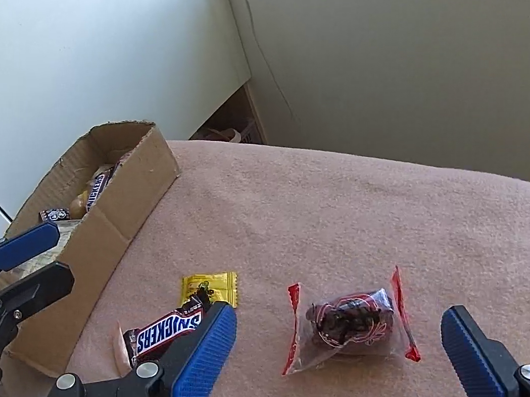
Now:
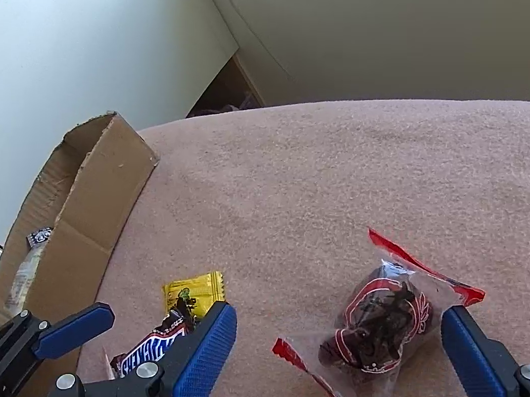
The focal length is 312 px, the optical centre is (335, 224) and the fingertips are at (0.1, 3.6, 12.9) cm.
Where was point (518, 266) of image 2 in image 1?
[461, 294]
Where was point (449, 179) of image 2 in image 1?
[419, 227]
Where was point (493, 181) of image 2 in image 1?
[451, 232]
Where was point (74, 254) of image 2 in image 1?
[99, 239]
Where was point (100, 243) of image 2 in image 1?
[123, 233]
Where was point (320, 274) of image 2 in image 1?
[316, 283]
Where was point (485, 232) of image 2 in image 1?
[440, 268]
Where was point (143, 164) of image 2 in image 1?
[168, 173]
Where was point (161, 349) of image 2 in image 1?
[181, 326]
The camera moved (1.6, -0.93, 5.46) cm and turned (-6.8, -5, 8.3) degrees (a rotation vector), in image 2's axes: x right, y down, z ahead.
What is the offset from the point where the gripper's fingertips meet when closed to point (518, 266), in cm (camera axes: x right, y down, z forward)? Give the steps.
Match in image 1: (461, 294)
Lens distortion: noticeable, but triangulation still works here
Corrected for the turn = (461, 294) rotated by (6.8, 5, -8.3) degrees = (498, 237)
Disparity in y = 237 - 266 = -29 px
Pixels from centre = 237 - 224 = 13 px
Depth = (focal length * move down - pixels from centre * move ahead) / disparity = (312 * (-0.93) - 13 * 5.46) / (-29) = (-290.16 - 70.98) / (-29) = -361.14 / (-29) = 12.5 cm
Right of the camera ≈ 8.5 cm
Down from the camera ≈ 1.9 cm
From the fingertips = (right, down, depth) - fingertips = (8.5, 1.9, 12.5) - (0.1, 3.6, 12.9) = (8.4, -1.7, -0.4) cm
Between the fingers? no
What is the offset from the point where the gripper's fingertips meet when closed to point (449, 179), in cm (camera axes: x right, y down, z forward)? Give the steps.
Match in image 1: (419, 227)
Lens distortion: small
Corrected for the turn = (419, 227) rotated by (6.8, 5, -8.3) degrees = (447, 175)
Disparity in y = 175 - 179 = -4 px, too small to triangulate
Estimated depth ≈ 15.2 cm
Right of the camera ≈ 5.9 cm
Down from the camera ≈ -2.3 cm
From the fingertips = (right, down, depth) - fingertips = (5.9, -2.3, 15.2) - (0.1, 3.6, 12.9) = (5.8, -5.9, 2.3) cm
Between the fingers? no
